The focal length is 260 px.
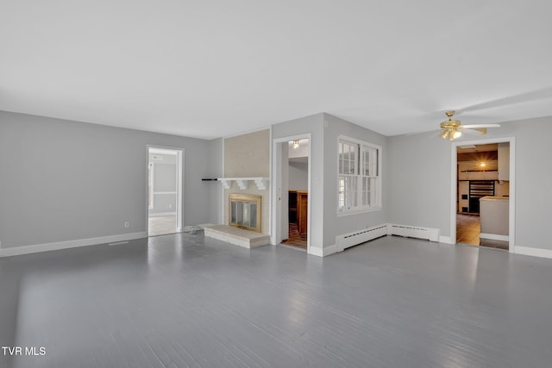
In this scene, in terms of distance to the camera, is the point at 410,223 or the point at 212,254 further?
the point at 410,223

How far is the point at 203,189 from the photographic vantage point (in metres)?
7.04

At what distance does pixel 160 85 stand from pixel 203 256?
2.72 m

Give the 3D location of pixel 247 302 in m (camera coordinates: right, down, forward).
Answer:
(-0.30, 1.23, 2.73)

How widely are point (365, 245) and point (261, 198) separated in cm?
233

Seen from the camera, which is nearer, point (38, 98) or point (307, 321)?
point (307, 321)

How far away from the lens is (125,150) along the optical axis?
18.5ft

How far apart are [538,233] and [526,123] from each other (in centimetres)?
194

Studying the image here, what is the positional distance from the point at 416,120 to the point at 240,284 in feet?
13.6

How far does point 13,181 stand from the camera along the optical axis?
4.45m

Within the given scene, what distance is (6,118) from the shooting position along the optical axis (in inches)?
173

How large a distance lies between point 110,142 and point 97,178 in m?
0.79

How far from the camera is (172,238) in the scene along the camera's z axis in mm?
5836

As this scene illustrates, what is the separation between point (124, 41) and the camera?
2.24 metres

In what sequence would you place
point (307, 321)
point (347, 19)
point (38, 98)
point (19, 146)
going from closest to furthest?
point (347, 19) < point (307, 321) < point (38, 98) < point (19, 146)

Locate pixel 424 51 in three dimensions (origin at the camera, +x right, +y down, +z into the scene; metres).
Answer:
(1.32, -1.18, 2.34)

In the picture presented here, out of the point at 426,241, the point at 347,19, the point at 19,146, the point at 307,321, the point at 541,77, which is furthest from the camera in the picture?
the point at 426,241

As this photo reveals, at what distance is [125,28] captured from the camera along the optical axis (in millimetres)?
2041

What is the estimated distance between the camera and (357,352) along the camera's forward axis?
1940mm

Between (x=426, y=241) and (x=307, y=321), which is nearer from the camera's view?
(x=307, y=321)

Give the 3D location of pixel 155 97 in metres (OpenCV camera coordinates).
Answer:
(-1.69, -1.21, 3.70)

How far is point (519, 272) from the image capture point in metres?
3.71

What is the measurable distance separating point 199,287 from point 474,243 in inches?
221
